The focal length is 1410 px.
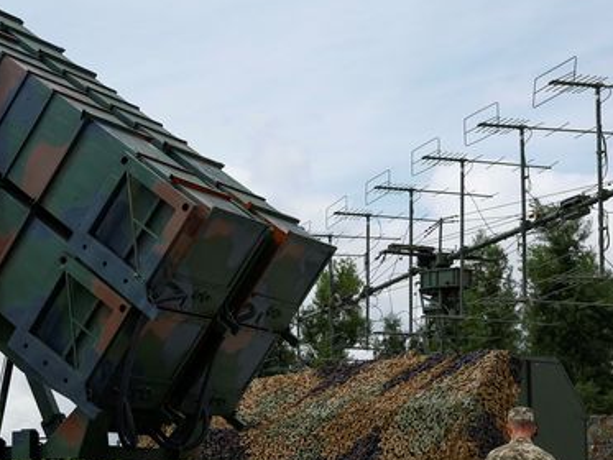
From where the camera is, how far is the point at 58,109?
10027mm

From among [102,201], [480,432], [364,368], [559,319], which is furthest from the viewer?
[559,319]

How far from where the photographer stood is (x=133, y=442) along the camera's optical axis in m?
10.3

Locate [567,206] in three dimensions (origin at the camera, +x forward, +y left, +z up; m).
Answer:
(28.68, -5.24, 0.47)

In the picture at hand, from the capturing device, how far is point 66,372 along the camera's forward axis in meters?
9.84

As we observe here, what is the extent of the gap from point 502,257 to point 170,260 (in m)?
35.9

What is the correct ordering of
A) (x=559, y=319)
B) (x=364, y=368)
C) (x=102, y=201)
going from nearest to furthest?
(x=102, y=201), (x=364, y=368), (x=559, y=319)

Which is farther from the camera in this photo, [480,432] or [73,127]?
[480,432]

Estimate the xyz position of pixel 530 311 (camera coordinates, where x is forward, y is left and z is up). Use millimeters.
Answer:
(44024, -6897, -2520)

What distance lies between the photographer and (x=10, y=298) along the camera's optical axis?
10.1 metres

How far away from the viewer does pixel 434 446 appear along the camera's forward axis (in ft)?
54.5

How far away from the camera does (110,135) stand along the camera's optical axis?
9796mm

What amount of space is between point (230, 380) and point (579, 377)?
37454 millimetres

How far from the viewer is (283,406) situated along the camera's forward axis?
66.1 feet

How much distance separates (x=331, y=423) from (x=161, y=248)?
9.61m

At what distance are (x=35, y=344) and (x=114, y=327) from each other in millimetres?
715

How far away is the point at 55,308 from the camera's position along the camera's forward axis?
9.96m

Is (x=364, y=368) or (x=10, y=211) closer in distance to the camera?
(x=10, y=211)

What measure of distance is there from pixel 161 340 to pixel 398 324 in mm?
30620

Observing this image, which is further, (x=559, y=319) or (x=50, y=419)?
(x=559, y=319)

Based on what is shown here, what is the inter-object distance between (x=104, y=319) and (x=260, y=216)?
166 cm

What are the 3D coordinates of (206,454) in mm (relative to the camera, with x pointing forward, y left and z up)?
(19146, 1367, -3062)

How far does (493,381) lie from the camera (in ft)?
55.8
